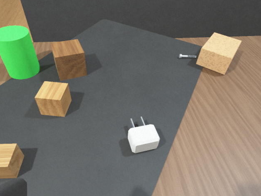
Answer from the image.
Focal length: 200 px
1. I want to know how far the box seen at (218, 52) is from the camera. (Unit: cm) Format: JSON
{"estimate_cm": 31.8}
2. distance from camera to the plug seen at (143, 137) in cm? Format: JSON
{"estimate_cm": 20.9}
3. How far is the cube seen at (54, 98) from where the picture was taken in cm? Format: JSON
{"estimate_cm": 22.7}
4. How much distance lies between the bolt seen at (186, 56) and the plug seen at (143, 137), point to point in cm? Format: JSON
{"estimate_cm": 20.8}
